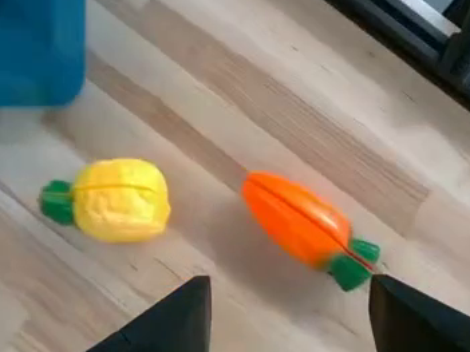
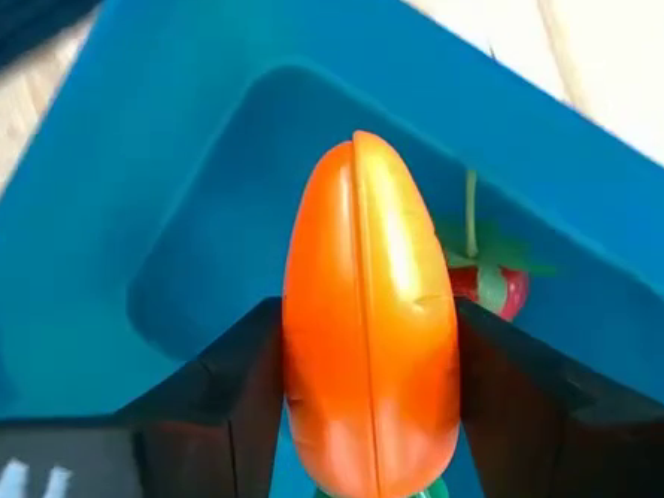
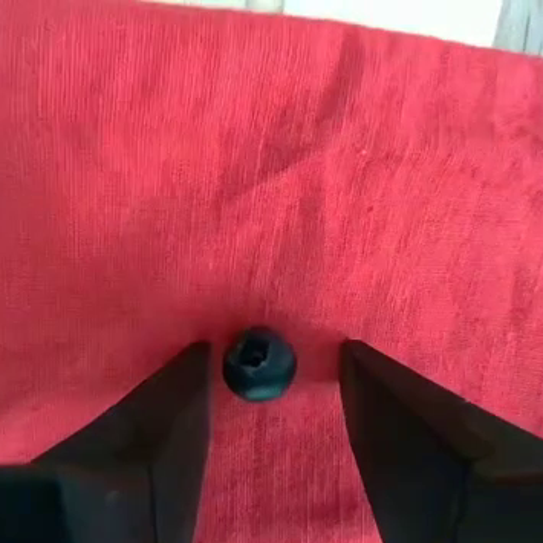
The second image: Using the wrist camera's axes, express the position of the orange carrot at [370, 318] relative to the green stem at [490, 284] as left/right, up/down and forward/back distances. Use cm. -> 3.9 left / 0.0 down / 5.5 back
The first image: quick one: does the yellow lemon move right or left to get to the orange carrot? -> right
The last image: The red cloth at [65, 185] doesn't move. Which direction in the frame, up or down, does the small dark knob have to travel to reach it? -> up
